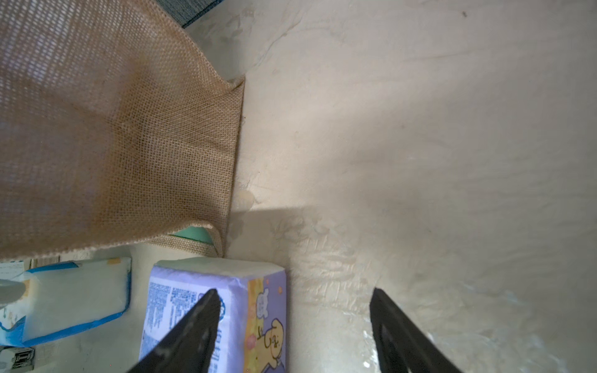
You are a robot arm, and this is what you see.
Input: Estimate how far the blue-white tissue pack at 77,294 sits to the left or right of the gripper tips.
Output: Left by 0.239 meters
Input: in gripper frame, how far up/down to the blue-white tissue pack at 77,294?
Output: Down by 0.115 meters
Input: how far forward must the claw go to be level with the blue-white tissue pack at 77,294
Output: 0.091 meters
